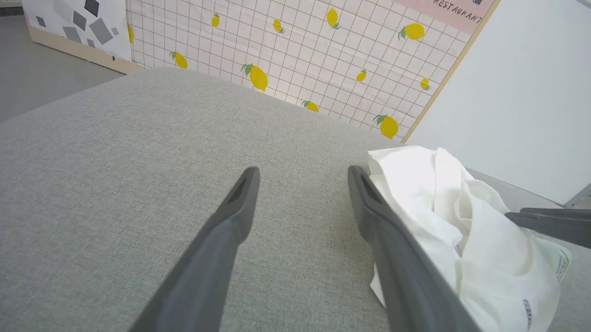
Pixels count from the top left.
Prompt: Next: depth of the point at (163, 243) minus depth of the point at (201, 252).
Response: The point at (163, 243) is 4 inches farther back.

Prompt: Next: depth of the point at (292, 297) minus depth of the point at (373, 232).
Response: The point at (292, 297) is 3 inches farther back.

Prompt: Next: depth of the point at (255, 278) minus depth of the point at (221, 295).
Response: The point at (255, 278) is 4 inches farther back.

